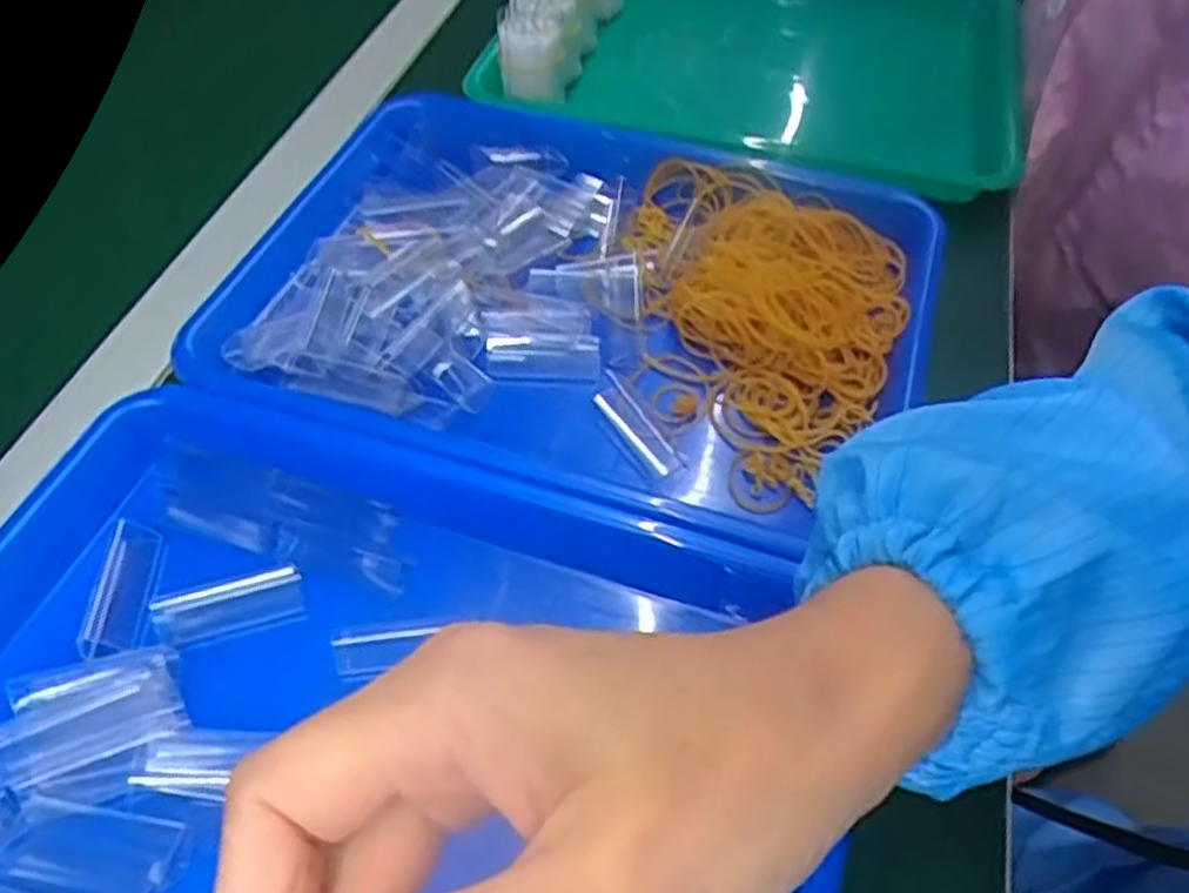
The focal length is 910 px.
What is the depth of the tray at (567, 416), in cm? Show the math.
Edges: (279, 218), (920, 402)
Physical size ≈ 33.3 cm
Size in pixels = sqrt((920 - 279)^2 + (402 - 218)^2) = 667 px
Depth = focal length * physical size / size in pixels = 910 * 33.3 / 667 = 45.4 cm
